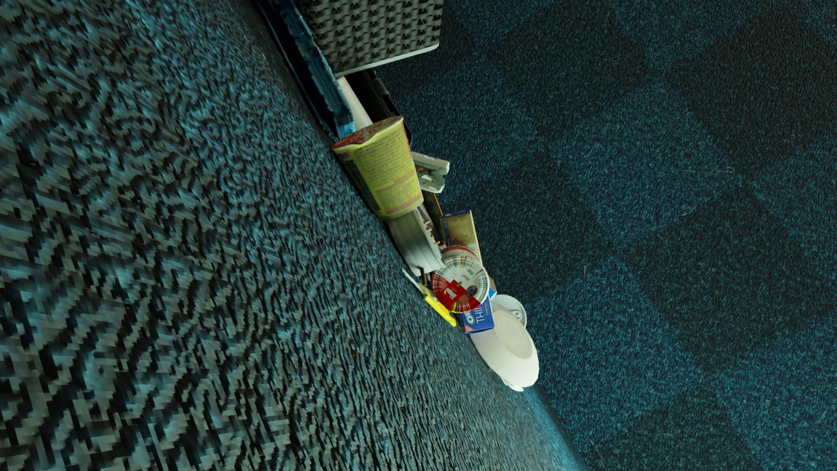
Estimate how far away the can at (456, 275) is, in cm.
94.7
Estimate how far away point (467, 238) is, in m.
1.008
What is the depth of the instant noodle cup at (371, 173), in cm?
77.6
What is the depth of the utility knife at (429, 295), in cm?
80.2
